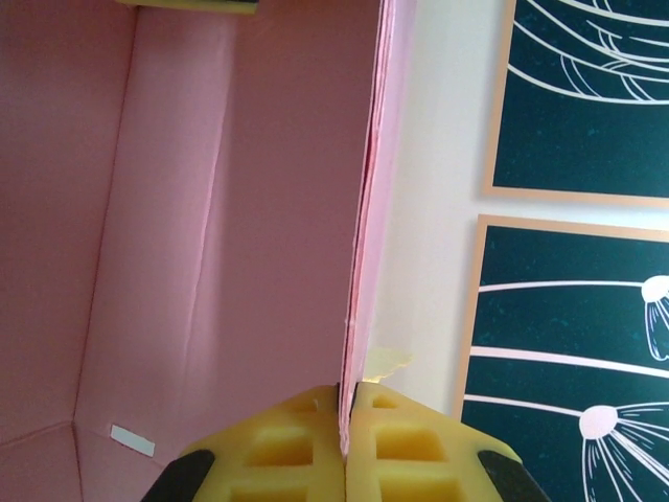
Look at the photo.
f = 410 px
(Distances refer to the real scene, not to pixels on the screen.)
What's the length of the vector from the spot at pixel x=363, y=485 to the spot at pixel x=390, y=195?
around 459 mm
Distance of the spot at pixel x=436, y=64 from the lens?
around 473 mm
Is the spot at pixel x=543, y=265 at less than 300 mm from the camera? Yes or no?
no
Of the spot at pixel x=390, y=195 and the spot at pixel x=363, y=485, which one is farther from the camera?
the spot at pixel x=390, y=195
What is the direct line distance between the spot at pixel x=590, y=177 and the spot at pixel x=543, y=265?
around 101 mm
Roughly how far is the spot at pixel x=446, y=131 from the spot at pixel x=435, y=297 in the actual scene?
around 192 mm
Say the depth of the spot at pixel x=446, y=131.
around 473 mm
